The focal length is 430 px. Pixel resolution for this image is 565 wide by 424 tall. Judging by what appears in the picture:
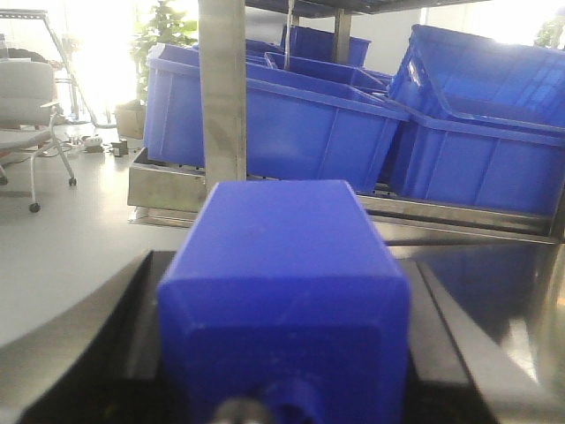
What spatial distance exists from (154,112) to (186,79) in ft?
0.26

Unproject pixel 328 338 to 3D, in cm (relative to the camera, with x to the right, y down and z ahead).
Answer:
(0.9, 2.4, 7.2)

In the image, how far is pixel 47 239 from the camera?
218.5 cm

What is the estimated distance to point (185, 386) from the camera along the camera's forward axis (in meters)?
0.08

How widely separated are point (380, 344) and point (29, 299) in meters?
1.96

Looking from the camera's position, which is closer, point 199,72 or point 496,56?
point 199,72

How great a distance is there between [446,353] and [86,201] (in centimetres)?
282.6

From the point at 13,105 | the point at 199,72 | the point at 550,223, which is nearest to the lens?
the point at 199,72

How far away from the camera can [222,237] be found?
8.8 centimetres

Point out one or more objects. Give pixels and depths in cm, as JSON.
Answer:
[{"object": "office chair", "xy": [26, 98], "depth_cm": 274.1}]

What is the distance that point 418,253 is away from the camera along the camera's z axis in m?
0.73

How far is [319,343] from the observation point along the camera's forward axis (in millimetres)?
73

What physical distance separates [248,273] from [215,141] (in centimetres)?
57.6

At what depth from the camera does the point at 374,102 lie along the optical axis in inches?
34.59

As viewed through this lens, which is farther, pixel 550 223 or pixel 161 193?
pixel 550 223

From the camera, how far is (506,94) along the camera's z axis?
1066 mm

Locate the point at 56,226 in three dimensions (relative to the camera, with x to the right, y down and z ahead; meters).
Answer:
(-1.143, 0.179, 2.329)

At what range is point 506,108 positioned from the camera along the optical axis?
3.543ft
